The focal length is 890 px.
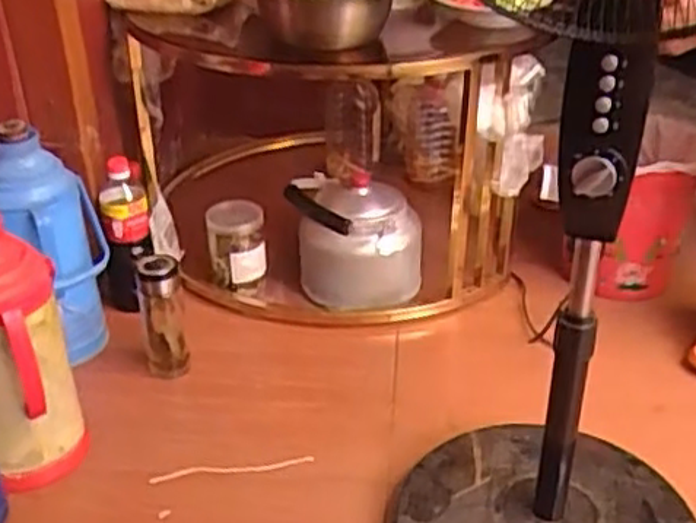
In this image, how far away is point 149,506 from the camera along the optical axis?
112.9 centimetres

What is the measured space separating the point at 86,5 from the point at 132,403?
0.60m

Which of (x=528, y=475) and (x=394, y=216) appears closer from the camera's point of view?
(x=528, y=475)

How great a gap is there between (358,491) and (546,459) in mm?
250

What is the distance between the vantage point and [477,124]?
1.31 metres

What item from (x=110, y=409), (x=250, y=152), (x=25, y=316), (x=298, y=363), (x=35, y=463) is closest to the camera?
(x=25, y=316)

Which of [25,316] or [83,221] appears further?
[83,221]

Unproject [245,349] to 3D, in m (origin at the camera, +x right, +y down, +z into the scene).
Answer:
(-0.165, 0.142, 1.428)

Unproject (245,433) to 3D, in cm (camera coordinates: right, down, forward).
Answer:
(-14.2, 23.9, 123.6)

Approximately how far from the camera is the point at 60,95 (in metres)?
1.28

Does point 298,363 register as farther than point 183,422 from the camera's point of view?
Yes

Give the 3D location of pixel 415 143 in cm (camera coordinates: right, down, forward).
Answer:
(14.1, -24.7, 186.7)

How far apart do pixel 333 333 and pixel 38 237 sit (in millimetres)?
482

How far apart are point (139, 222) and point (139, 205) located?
2.8 cm

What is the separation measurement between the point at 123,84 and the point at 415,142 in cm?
67.0

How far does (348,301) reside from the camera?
1488mm

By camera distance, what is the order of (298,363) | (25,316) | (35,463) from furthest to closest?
(298,363)
(35,463)
(25,316)

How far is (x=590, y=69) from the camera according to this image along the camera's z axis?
724mm

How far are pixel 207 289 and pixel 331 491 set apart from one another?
1.527 ft

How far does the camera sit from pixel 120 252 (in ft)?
4.57

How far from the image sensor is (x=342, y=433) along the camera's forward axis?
1224 mm

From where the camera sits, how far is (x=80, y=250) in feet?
4.14

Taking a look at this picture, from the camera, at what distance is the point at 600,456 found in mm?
1142
